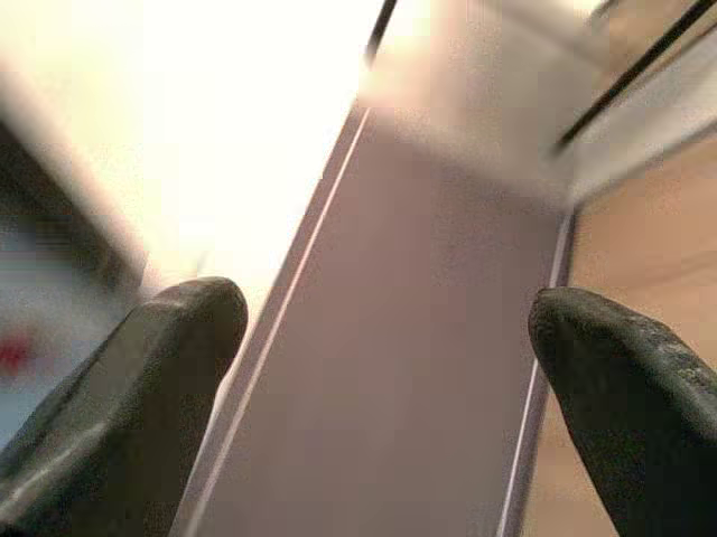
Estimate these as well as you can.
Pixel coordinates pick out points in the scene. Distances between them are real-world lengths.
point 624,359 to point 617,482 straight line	2 centimetres.
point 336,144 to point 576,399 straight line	81 centimetres.
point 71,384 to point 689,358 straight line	9 centimetres.
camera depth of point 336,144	85 centimetres.
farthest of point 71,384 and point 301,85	Point 301,85.
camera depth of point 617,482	7 centimetres.
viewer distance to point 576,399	8 centimetres.
